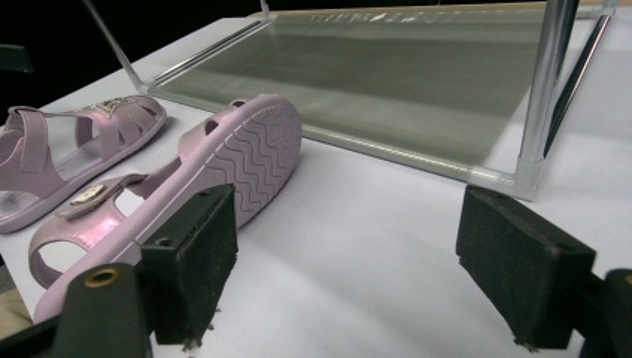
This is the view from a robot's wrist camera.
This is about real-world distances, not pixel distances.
What is the direct line distance between the point at (231, 108) and the point at (576, 64)?
=> about 264 millimetres
Give the 3D distance separating the point at (392, 164) and the point at (334, 60).
=> about 200 millimetres
closer one? the point at (334, 60) / the point at (576, 64)
=> the point at (576, 64)
what is distance of the point at (468, 97) to the camera
=> about 256 millimetres
I'd like to know which is nearer the camera: the point at (392, 164) or the point at (231, 108).
=> the point at (231, 108)
Seen from the camera, which is farther off, the point at (525, 254) or the point at (139, 127)?
=> the point at (139, 127)
Tell me how far it is between the point at (525, 254) and the point at (468, 97).
=> about 214 millimetres
